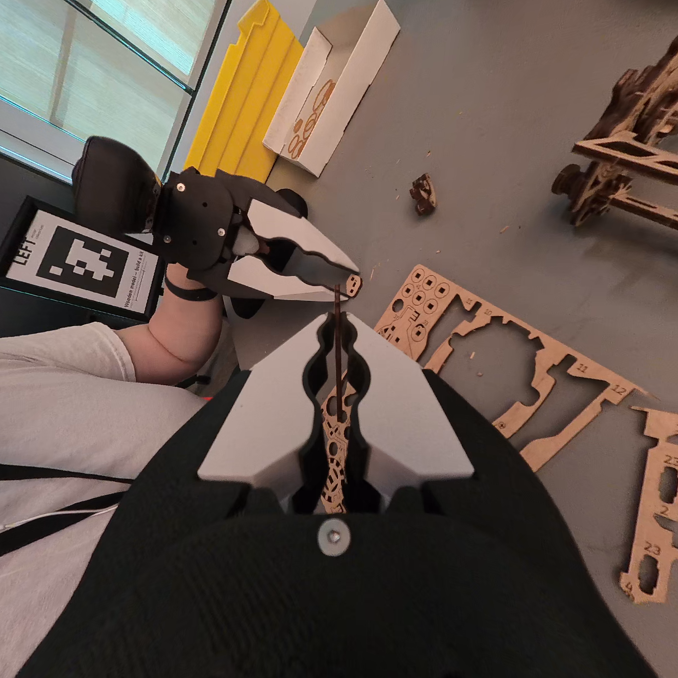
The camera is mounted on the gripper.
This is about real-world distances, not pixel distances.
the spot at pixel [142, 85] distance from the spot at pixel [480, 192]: 295.9 centimeters
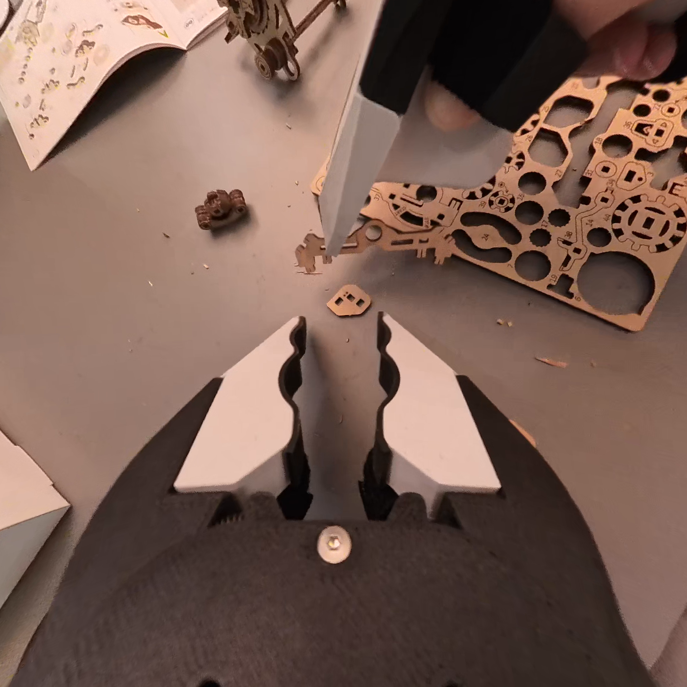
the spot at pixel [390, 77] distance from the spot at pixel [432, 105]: 1.8 centimeters
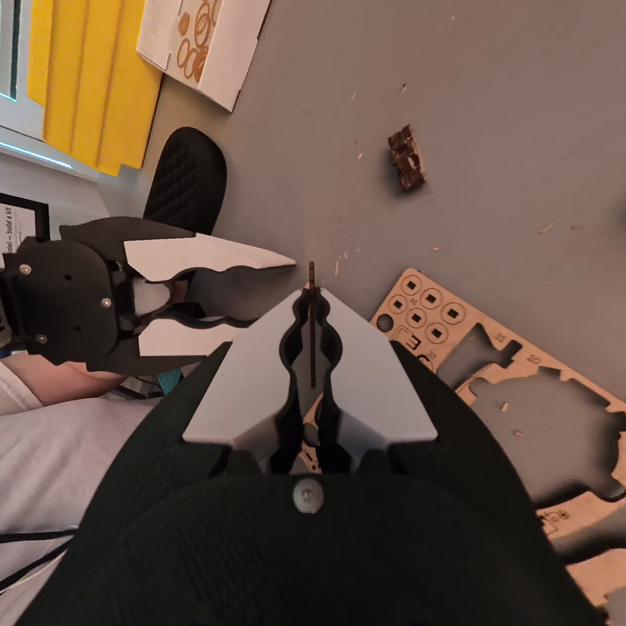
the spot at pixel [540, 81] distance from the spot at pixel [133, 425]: 43.2 centimeters
